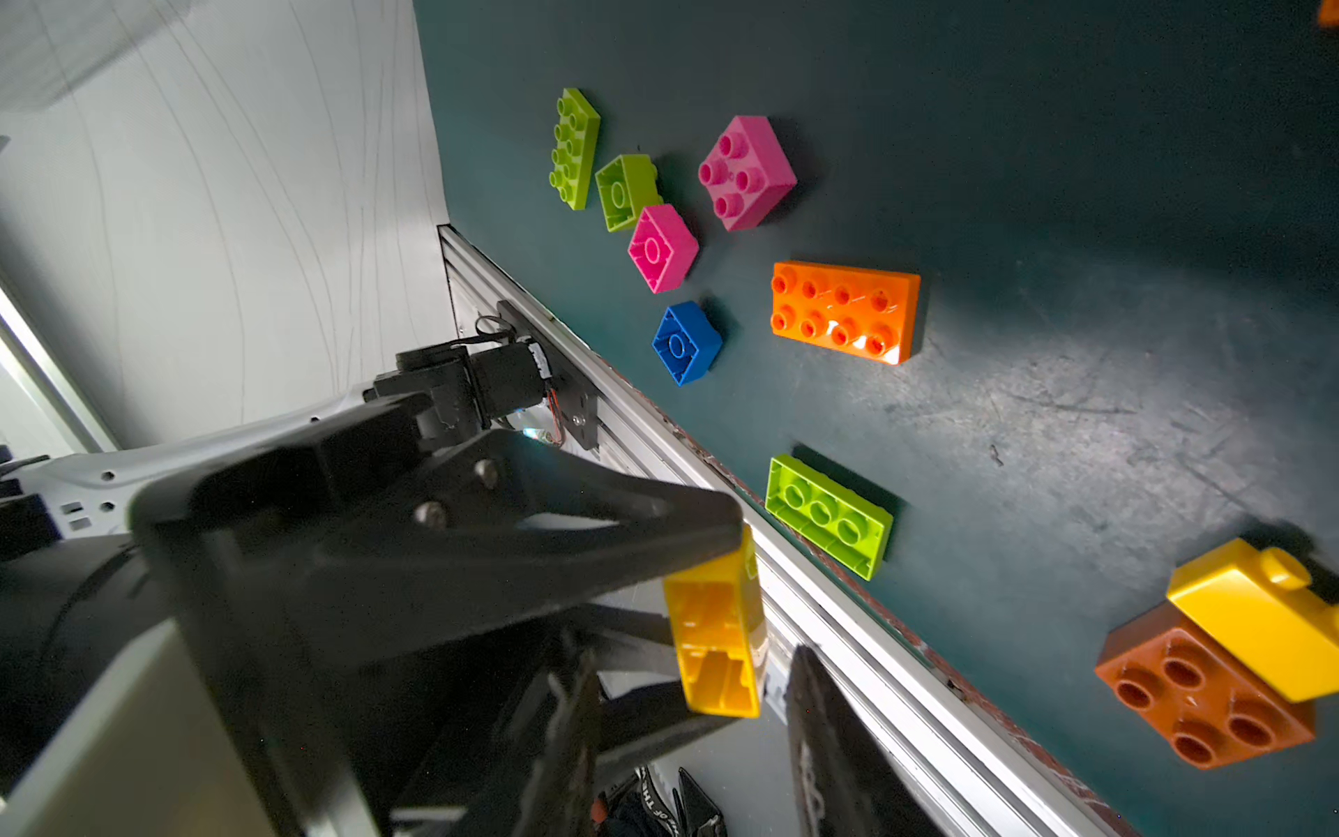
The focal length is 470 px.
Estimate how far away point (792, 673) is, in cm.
8.8
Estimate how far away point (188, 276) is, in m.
0.517
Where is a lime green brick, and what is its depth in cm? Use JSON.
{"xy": [579, 120], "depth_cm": 30.2}
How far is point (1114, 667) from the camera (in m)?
0.149
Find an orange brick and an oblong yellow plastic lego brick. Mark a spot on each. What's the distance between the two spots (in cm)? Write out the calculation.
Orange brick: at (1211, 707), depth ≈ 13.2 cm
Oblong yellow plastic lego brick: at (1238, 591), depth ≈ 12.3 cm
Gap across the image ≈ 3.4 cm
Depth gap = 13.2 - 12.3 = 0.9 cm
Straight-line distance = √(gap across the image² + depth gap²) = √(3.4² + 0.9²) = 3.5 cm
